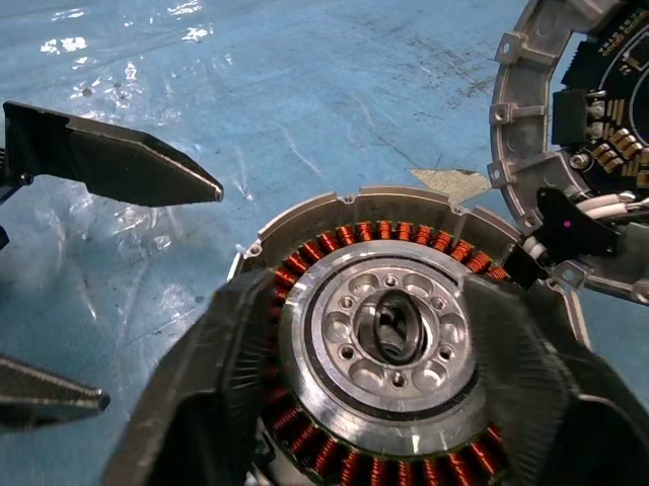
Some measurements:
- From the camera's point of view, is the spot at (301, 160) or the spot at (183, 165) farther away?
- The spot at (301, 160)
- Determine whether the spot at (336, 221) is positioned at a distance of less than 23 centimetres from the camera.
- Yes
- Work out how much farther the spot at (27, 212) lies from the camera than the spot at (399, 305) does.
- 7.1 centimetres
